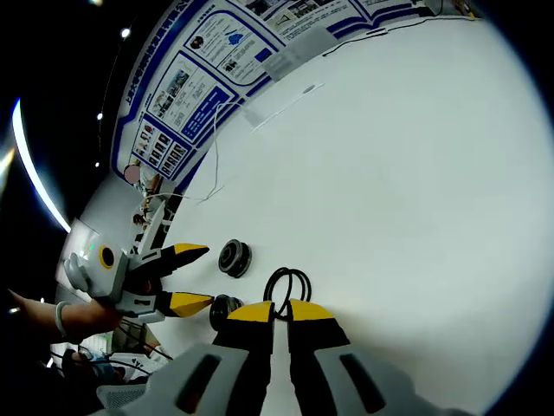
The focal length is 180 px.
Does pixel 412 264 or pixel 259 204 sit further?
pixel 259 204

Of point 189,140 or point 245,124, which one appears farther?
point 189,140

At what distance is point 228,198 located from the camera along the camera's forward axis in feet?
1.134

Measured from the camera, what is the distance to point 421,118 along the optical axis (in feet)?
0.421

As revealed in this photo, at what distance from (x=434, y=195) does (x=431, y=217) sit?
0.018m

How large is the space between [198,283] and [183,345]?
11.2 cm

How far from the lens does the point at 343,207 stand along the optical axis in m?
0.153

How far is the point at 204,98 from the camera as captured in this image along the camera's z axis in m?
1.874

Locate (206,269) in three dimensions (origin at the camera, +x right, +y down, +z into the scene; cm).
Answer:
(-11.8, 8.7, 26.7)

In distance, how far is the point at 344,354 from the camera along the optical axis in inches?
2.14

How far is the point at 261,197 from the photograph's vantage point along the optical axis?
0.258 metres

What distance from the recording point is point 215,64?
1.487 m

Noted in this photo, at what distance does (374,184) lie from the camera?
0.141 m

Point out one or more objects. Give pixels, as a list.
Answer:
- rubber ring (289,281)

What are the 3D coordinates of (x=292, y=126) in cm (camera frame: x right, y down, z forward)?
(2.3, -16.9, 32.5)

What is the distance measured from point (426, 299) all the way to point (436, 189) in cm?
7.7

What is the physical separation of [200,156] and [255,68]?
1698 mm

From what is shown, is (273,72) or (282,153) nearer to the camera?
(282,153)
